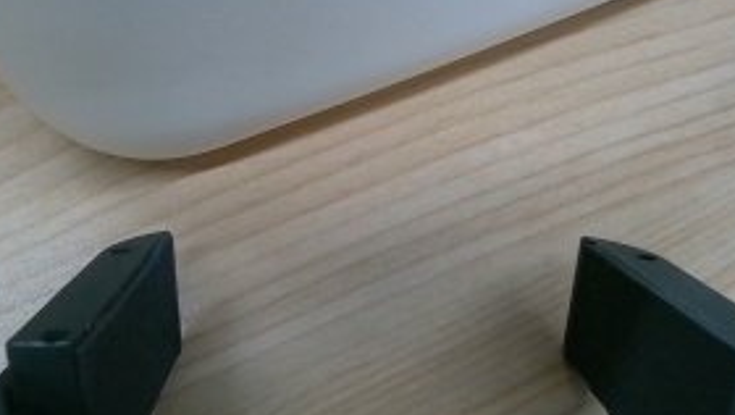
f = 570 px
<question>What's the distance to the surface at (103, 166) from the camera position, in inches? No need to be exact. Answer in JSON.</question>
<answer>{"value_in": 5}</answer>
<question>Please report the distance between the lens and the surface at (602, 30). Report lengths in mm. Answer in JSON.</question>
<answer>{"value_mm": 155}</answer>
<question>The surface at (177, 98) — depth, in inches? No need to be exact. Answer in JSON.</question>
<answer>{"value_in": 4}</answer>
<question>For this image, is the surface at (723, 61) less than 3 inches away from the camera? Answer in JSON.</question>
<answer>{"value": false}</answer>
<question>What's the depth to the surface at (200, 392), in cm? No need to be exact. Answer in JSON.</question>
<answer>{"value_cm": 10}</answer>
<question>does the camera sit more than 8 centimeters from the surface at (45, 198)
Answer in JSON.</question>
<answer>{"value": true}</answer>
